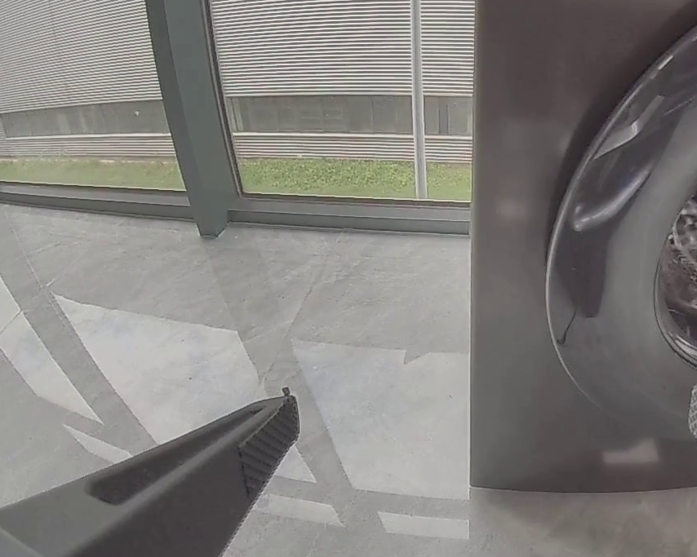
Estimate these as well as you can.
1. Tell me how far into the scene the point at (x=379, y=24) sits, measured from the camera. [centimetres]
Close to 89.3 cm.
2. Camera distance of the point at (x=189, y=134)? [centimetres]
Roughly 109.7 cm from the viewpoint.
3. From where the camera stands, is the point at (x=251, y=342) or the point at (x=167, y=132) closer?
The point at (x=251, y=342) is nearer the lens.
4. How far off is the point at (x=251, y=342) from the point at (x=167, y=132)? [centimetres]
That's roughly 73.2 cm.
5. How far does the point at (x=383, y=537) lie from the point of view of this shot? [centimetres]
58.0 cm from the camera.
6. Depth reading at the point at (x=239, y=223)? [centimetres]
It's about 132.4 cm away.
